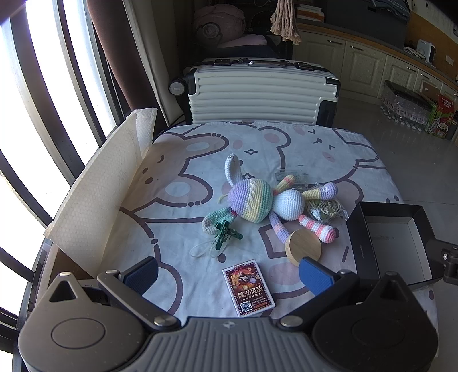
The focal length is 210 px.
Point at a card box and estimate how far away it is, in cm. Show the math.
Location: (248, 288)
Opposite edges: (230, 294), (265, 282)
Apparent span = √((265 − 230)² + (294 − 282)²) = 37 px
Physical span ≈ 6.0 cm
Depth = focal length × physical span ÷ apparent span = 210 × 6.0 ÷ 37 = 34.1 cm
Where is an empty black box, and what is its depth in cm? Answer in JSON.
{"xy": [392, 237], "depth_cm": 34.5}
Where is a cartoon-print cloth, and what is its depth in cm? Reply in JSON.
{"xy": [200, 149], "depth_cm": 57.8}
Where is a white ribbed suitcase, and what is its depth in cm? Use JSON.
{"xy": [258, 91], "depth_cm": 69.2}
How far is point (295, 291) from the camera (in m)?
0.327
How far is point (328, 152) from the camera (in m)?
0.532
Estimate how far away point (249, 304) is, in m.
0.317
